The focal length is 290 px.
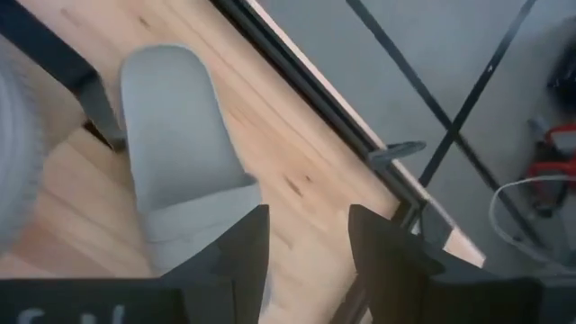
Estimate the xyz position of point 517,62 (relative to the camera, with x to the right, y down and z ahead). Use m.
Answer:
(1.589, -0.692, 1.972)

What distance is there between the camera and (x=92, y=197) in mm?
242

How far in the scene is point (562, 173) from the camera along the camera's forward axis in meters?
1.772

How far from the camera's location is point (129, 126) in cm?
23.3

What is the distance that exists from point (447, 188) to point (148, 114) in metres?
1.716

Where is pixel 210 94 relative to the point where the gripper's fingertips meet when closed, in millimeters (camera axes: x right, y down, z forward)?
(-77, -81, 150)

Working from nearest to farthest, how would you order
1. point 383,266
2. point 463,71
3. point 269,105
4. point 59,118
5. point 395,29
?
point 383,266
point 59,118
point 269,105
point 395,29
point 463,71

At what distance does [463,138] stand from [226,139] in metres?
1.807

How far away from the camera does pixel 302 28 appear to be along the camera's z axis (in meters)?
1.334

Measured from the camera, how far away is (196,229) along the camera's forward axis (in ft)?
0.716

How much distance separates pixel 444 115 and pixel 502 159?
56.1cm

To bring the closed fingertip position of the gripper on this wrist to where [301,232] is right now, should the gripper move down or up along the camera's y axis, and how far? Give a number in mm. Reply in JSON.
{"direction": "down", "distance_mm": 56}

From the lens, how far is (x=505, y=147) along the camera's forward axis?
1.846m

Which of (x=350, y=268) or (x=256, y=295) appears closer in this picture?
(x=256, y=295)

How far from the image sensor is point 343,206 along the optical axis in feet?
1.113

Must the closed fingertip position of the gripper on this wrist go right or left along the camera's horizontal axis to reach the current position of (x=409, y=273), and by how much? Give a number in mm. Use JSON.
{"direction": "right", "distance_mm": 18}

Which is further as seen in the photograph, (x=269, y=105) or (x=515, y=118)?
(x=515, y=118)

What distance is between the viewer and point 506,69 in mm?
1914

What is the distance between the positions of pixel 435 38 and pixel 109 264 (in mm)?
1934

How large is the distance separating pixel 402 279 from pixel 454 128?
1.874 m

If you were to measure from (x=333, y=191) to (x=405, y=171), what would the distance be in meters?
0.096

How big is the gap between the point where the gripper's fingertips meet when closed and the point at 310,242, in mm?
223

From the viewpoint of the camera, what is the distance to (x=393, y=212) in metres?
0.363

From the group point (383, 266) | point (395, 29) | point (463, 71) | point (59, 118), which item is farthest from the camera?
point (463, 71)

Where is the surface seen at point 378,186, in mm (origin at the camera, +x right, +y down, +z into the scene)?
(115, 28, 359)

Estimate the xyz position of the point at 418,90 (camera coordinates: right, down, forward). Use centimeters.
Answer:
(73.3, -40.2, 159.1)

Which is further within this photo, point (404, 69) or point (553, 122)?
point (553, 122)
